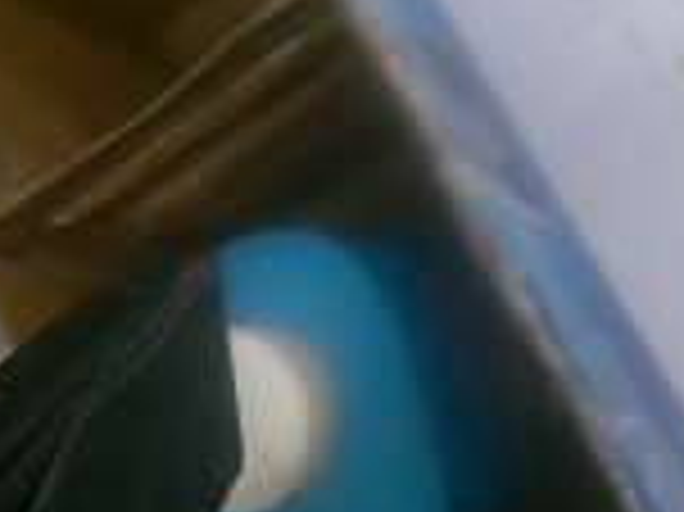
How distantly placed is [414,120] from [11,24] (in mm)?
159

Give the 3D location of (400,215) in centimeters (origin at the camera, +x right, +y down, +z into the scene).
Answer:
(2.2, -1.4, 34.9)

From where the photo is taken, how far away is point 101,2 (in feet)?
1.16

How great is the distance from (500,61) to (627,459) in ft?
0.68

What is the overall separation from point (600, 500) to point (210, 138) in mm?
177

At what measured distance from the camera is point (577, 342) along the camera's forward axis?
7.89 inches

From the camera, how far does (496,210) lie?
0.649ft

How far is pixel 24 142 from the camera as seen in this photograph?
0.27 meters

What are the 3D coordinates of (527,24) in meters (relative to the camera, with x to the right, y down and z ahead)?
(0.067, -0.084, 0.350)

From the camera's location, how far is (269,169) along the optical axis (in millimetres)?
299

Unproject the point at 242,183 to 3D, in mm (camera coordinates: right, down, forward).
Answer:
(-27, -21, 297)

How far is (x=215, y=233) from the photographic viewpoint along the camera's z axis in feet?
1.03

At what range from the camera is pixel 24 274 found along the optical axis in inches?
9.44

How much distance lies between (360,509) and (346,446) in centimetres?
1.5

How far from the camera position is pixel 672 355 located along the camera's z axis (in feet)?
1.09

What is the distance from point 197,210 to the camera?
29.6cm

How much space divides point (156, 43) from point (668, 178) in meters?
0.20

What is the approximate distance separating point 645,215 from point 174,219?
158 millimetres
